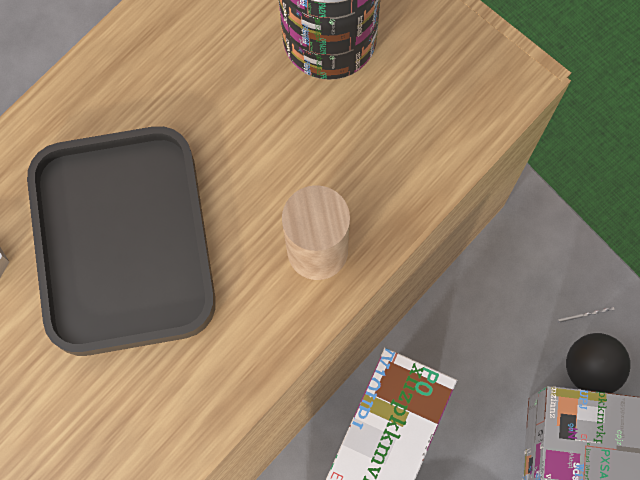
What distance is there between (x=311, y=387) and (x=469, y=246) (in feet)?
0.960

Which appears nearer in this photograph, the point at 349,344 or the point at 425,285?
the point at 349,344

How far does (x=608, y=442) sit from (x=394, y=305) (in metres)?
0.214

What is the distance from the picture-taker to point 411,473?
0.760m

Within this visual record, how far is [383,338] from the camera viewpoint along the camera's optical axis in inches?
39.53

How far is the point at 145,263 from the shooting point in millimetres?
712

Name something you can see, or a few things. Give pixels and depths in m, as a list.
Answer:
- cylinder [316, 231]: 0.638 m
- ball [598, 363]: 0.944 m

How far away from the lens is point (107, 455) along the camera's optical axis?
2.242ft

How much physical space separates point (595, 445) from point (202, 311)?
38.4 cm

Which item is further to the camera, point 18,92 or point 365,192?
point 18,92

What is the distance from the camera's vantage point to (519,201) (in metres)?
1.041

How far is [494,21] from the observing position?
757 millimetres

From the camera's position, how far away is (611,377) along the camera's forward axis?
94.4 cm

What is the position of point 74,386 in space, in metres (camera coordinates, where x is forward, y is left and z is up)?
(0.695, 0.159, -0.095)

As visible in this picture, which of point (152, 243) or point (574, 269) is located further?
point (574, 269)

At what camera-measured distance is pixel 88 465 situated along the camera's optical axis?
682 millimetres

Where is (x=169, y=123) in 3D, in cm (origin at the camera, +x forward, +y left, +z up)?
(74.1, 10.4, 8.0)

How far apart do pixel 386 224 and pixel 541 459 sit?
29.3 cm
